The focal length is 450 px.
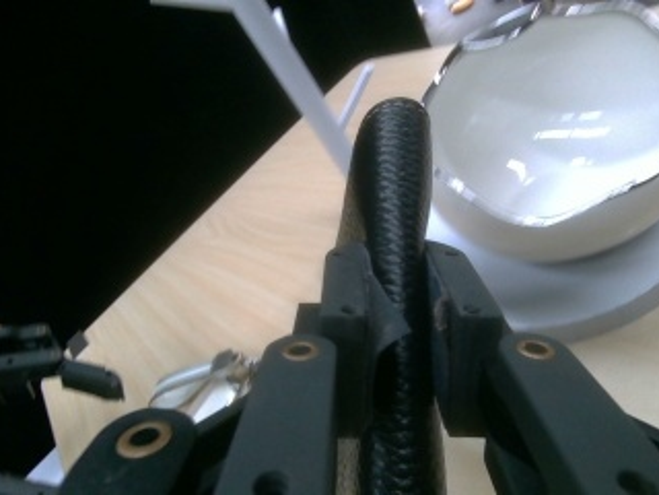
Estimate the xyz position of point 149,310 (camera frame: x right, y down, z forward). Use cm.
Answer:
(-18.9, 6.6, 48.0)

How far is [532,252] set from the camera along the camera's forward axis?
0.21 metres

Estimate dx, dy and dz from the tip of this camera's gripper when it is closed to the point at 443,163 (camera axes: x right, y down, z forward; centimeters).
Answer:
(4.9, -5.2, 13.0)

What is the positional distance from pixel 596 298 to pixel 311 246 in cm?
24.0

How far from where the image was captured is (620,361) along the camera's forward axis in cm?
19.9

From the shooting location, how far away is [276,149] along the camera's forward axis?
614 millimetres

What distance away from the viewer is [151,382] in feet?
1.27

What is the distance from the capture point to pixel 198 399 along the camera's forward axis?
336 millimetres

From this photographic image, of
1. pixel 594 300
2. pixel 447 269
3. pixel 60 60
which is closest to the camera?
pixel 447 269

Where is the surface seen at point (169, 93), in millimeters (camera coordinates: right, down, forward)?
(-323, -312, 922)

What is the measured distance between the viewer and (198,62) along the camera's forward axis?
942mm

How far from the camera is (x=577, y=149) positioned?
22.4 centimetres

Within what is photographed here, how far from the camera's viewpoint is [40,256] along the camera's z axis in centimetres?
84.9

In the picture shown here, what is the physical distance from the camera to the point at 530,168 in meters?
0.24

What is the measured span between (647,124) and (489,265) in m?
0.10

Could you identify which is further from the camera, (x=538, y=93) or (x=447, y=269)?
(x=538, y=93)

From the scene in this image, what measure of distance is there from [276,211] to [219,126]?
1.935ft

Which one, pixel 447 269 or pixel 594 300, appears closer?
pixel 447 269

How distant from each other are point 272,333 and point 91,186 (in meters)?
0.69

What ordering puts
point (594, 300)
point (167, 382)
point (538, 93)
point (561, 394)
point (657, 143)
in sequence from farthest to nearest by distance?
point (167, 382)
point (538, 93)
point (594, 300)
point (657, 143)
point (561, 394)

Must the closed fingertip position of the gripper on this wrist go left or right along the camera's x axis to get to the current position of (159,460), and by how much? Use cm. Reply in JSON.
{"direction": "left", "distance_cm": 3.5}

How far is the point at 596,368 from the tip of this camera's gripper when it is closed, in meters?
0.15

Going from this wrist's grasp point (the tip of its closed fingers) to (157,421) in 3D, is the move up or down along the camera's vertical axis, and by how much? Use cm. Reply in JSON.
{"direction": "down", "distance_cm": 1.7}

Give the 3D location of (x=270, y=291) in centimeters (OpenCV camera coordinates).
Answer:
(-5.0, 3.8, 38.7)

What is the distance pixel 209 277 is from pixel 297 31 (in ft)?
2.83

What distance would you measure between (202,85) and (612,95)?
89.1 cm

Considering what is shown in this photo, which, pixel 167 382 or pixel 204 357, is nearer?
pixel 167 382
